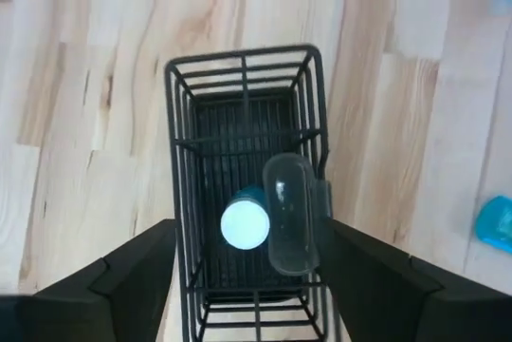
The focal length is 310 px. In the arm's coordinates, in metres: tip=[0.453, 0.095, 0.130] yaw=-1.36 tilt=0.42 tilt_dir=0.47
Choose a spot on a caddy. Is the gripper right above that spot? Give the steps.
Caddy: at (244, 180)
Going straight down, the gripper lands at: (252, 219)
Offset right in the image ≈ -0.008 m
Offset up in the image ≈ 0.020 m
Image right, in the arm's axes = (cos(yaw), sin(yaw)) = (cos(-1.36), sin(-1.36)) = (0.209, -0.978)
Image up, in the arm's axes = (-sin(yaw), cos(yaw)) = (0.978, 0.209)
Move = offset right × image right + offset up × image up = -0.008 × (0.209, -0.978) + 0.020 × (0.978, 0.209) = (0.018, 0.012) m
Goal = tip + move = (0.453, 0.095) + (0.018, 0.012) = (0.471, 0.107) m
Distance to move = √(0.018² + 0.012²) = 0.022 m
Lined up (within 0.02 m)? 0.022 ≥ 0.02, so no
